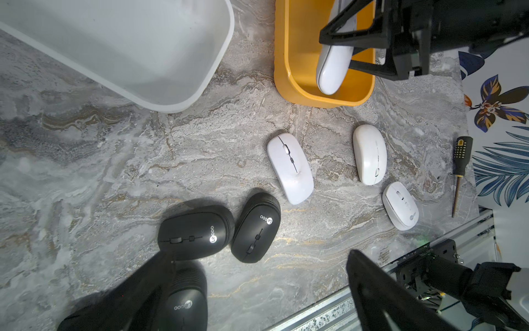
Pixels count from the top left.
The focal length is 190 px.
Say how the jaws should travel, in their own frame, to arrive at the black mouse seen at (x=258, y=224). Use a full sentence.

Using the gripper's own axes, the move from the fingertips to the black mouse seen at (x=258, y=224) is 0.5 centimetres to the left, 10.8 centimetres down and 13.2 centimetres forward.

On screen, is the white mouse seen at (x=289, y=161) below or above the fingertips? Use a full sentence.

The white mouse seen at (x=289, y=161) appears above the fingertips in the picture.

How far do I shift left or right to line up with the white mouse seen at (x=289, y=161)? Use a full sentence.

To line the gripper up with the white mouse seen at (x=289, y=161), it needs to move 4.3 centimetres to the right.

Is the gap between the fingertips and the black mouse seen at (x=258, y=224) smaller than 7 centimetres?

No.

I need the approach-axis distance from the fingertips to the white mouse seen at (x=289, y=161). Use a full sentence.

The axial distance from the jaws to the white mouse seen at (x=289, y=161) is 19.3 centimetres.

